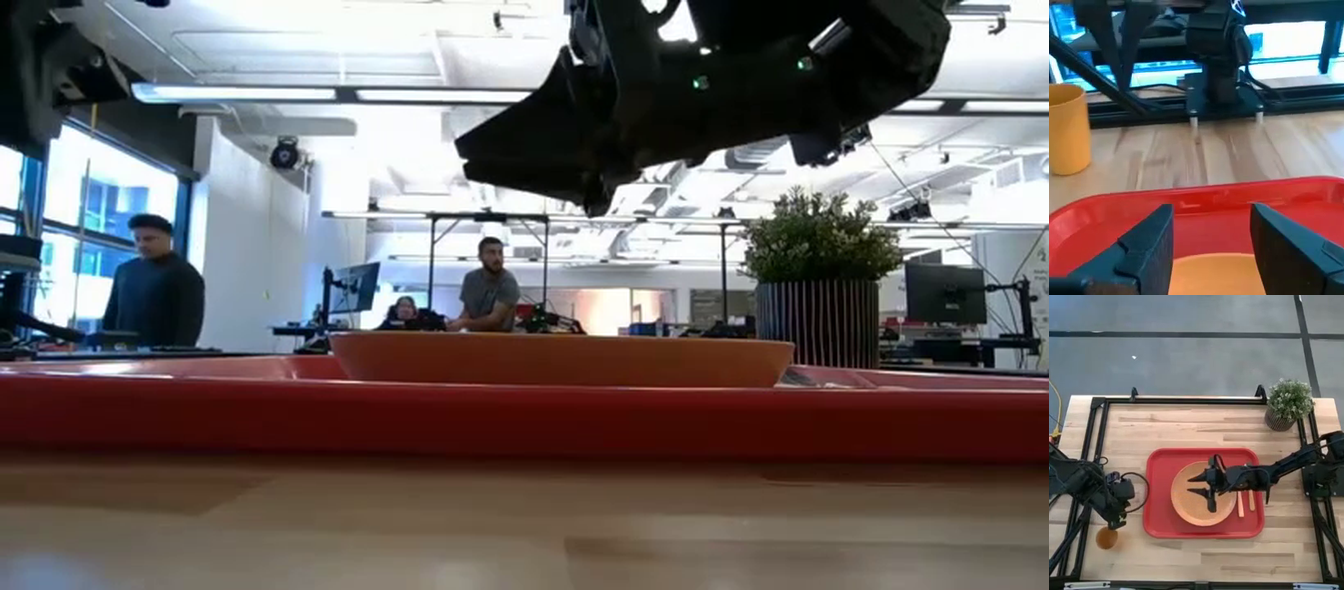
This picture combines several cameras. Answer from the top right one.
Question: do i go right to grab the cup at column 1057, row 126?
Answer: No

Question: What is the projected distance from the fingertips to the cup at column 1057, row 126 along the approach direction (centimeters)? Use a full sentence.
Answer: The along-axis distance from the fingertips to the cup at column 1057, row 126 works out to 26.0 cm.

